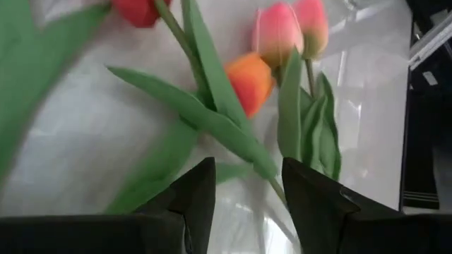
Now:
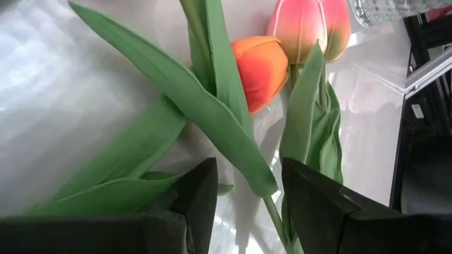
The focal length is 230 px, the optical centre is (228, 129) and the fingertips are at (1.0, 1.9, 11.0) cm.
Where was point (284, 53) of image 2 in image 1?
[267, 65]
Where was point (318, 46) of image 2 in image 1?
[296, 49]
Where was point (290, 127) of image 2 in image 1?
[282, 123]
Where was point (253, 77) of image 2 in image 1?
[244, 89]
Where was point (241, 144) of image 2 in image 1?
[243, 143]
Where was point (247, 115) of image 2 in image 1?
[245, 119]
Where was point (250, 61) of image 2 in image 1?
[240, 77]
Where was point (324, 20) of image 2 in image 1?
[298, 25]
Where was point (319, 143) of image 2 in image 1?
[312, 128]
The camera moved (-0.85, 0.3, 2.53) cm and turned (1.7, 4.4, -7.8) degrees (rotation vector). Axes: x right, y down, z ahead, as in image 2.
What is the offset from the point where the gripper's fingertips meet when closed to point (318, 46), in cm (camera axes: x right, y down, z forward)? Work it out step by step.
In image 1: (296, 49)
Lens distortion: small
Without the rotation = (296, 49) rotated by (-1.7, -4.4, 7.8) degrees = (286, 67)
Disparity in x = 286 - 318 = -32 px
Pixels from centre = 286 - 228 = 58 px
Depth = (focal length * move right - pixels from centre * move ahead) / disparity = (230 * (-0.85) - 58 * 2.53) / (-32) = (-195.5 - 146.74) / (-32) = -342.24 / (-32) = 10.7 cm
Right of the camera = (x - centre x) * depth / focal length = (318 - 228) * 10.7 / 230 = 4.2 cm
Down from the camera = (y - centre y) * depth / focal length = (46 - 129) * 10.7 / 230 = -3.9 cm
From the fingertips = (right, down, depth) - fingertips = (4.2, -3.9, 10.7) - (1.0, 1.9, 11.0) = (3.2, -5.8, -0.3) cm
If I closed now, would that point be between the fingertips? no
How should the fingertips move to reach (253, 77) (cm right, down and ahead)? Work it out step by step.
In image 1: (244, 89)
Lens distortion: small
Without the rotation = (244, 89) rotated by (-1.7, -4.4, 7.8) degrees = (231, 97)
Disparity in x = 231 - 253 = -22 px
Pixels from centre = 231 - 228 = 3 px
Depth = (focal length * move right - pixels from centre * move ahead) / disparity = (230 * (-0.85) - 3 * 2.53) / (-22) = (-195.5 - 7.59) / (-22) = -203.09 / (-22) = 9.2 cm
Right of the camera = (x - centre x) * depth / focal length = (253 - 228) * 9.2 / 230 = 1.0 cm
Down from the camera = (y - centre y) * depth / focal length = (77 - 129) * 9.2 / 230 = -2.1 cm
From the fingertips = (right, down, depth) - fingertips = (1.0, -2.1, 9.2) - (1.0, 1.9, 11.0) = (0.0, -4.0, -1.8) cm
If I closed now, would that point be between the fingertips? no
